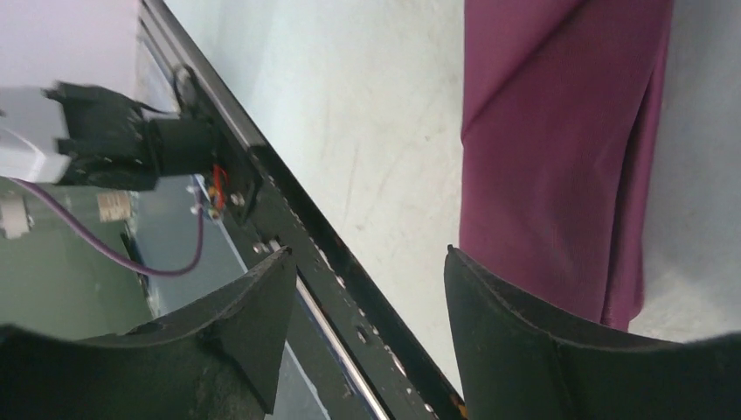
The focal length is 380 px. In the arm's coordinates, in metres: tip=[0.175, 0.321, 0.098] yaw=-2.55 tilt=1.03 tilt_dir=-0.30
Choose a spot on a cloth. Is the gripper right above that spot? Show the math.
Cloth: at (567, 56)
Going straight down, the gripper lands at: (481, 224)
Error right in the picture ≈ 0.040 m
Error up in the picture ≈ 0.081 m
Picture right, in the arm's axes = (cos(yaw), sin(yaw)) = (cos(-2.55), sin(-2.55)) = (-0.830, -0.558)
Picture up, in the arm's axes = (-sin(yaw), cos(yaw)) = (0.558, -0.830)
Move = error right × picture right + error up × picture up = 0.040 × (-0.830, -0.558) + 0.081 × (0.558, -0.830) = (0.012, -0.090) m
New position = tip + move = (0.175, 0.321) + (0.012, -0.090) = (0.187, 0.231) m
Distance to move = √(0.012² + (-0.090)²) = 0.091 m
Lined up (within 0.02 m)? 0.091 ≥ 0.02, so no
